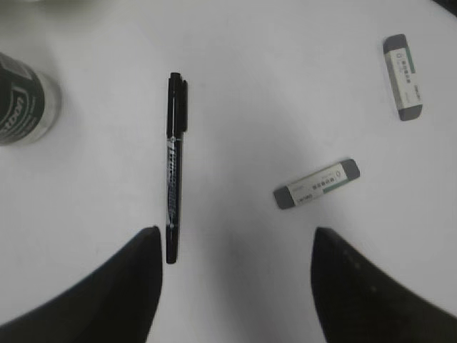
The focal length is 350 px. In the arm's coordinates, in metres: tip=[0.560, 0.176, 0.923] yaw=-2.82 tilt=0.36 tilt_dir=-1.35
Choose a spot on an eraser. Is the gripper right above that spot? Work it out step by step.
Eraser: at (315, 183)
Going straight down, the gripper lands at: (225, 198)
Offset right in the picture ≈ 0.068 m
Offset up in the picture ≈ 0.013 m
Picture right, in the arm's axes = (cos(yaw), sin(yaw)) = (cos(-2.82), sin(-2.82)) = (-0.949, -0.316)
Picture up, in the arm's axes = (-sin(yaw), cos(yaw)) = (0.316, -0.949)
Move = offset right × picture right + offset up × picture up = 0.068 × (-0.949, -0.316) + 0.013 × (0.316, -0.949) = (-0.060, -0.034) m
Goal = tip + move = (0.560, 0.176) + (-0.060, -0.034) = (0.500, 0.142) m
Distance to move = √((-0.060)² + (-0.034)²) = 0.069 m
Lined up (within 0.02 m)? 0.069 ≥ 0.02, so no
